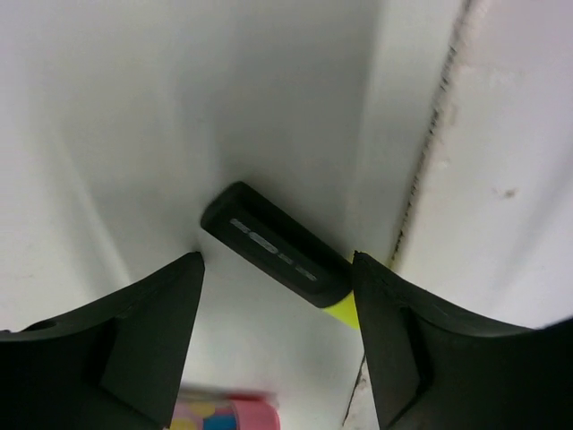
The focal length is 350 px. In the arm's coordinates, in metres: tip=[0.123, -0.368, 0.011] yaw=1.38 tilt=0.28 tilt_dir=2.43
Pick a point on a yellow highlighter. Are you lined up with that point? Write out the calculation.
Yellow highlighter: pixel (242, 219)
Spot straight below the gripper: (274, 259)
Gap right in the image ≈ -0.011 m
Gap up in the image ≈ 0.025 m
Image right, in the arm's axes = (cos(yaw), sin(yaw)) = (cos(1.38), sin(1.38)) = (0.190, 0.982)
Image up, in the arm's axes = (-sin(yaw), cos(yaw)) = (-0.982, 0.190)
Move = gap right * image right + gap up * image up = -0.011 * (0.190, 0.982) + 0.025 * (-0.982, 0.190) = (-0.027, -0.006) m
Target = tip + move = (0.123, -0.368) + (-0.027, -0.006) = (0.096, -0.374) m
Distance to move = sqrt((-0.027)^2 + (-0.006)^2) = 0.028 m
Lined up (within 0.02 m)? 0.028 >= 0.02, so no
